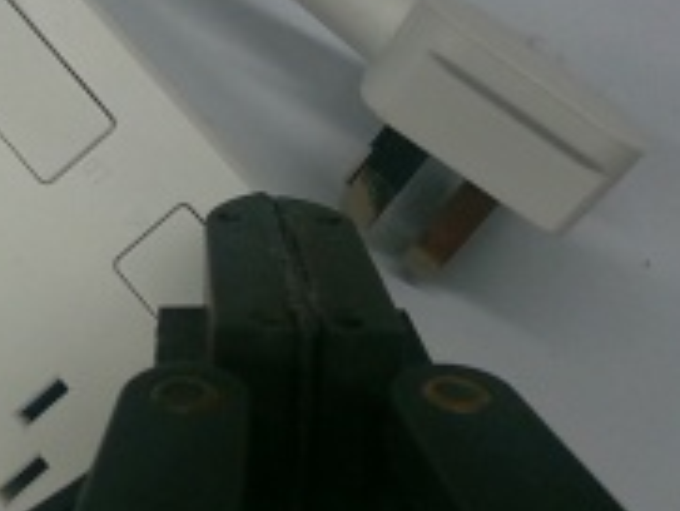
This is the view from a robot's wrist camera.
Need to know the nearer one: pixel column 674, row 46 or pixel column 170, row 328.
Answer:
That would be pixel column 170, row 328.
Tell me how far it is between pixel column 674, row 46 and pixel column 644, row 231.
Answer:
Close to 3.2 cm.
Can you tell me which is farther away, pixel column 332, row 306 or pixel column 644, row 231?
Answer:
Pixel column 644, row 231 is more distant.
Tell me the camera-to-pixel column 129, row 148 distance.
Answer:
11.1 cm from the camera.
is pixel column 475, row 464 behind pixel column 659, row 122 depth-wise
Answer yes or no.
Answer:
No
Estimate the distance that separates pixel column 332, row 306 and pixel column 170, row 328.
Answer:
1.8 cm
